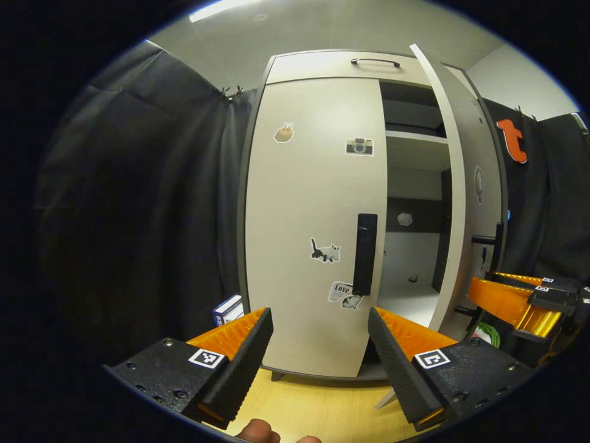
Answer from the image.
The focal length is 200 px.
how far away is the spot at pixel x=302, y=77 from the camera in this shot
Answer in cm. 31.9 centimeters.
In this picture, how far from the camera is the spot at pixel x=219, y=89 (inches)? 29.4 inches.
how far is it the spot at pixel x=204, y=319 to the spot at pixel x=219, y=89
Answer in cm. 125.2 centimeters.
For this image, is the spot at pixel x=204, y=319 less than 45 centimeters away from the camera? No.
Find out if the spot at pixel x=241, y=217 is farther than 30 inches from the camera No.
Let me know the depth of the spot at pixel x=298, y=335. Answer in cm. 34.7 centimeters.
